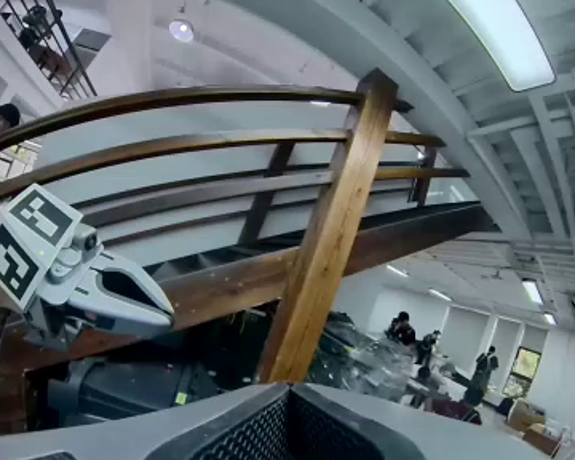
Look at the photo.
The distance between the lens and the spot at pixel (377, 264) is 1.20 metres.
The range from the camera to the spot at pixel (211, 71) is 1.86 metres.
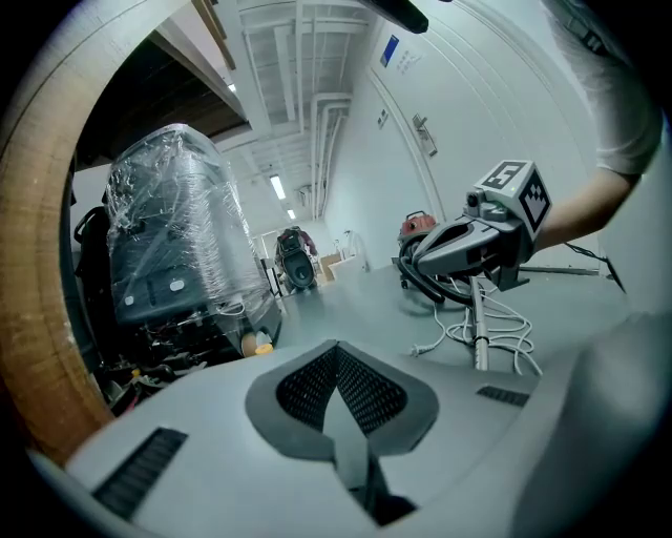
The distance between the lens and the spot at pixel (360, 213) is 2.67 metres.
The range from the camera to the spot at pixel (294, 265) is 1.78 metres.
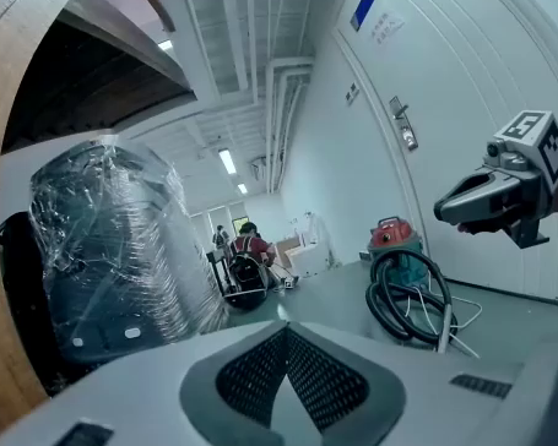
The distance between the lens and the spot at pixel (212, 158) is 3.75 metres.
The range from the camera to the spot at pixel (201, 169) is 4.24 metres.
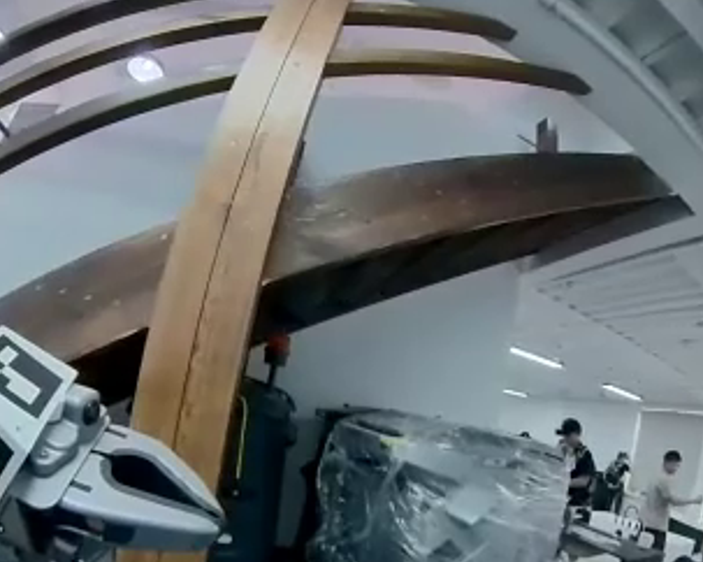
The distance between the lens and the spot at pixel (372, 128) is 2.50 metres.
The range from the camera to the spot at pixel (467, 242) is 1.32 metres.
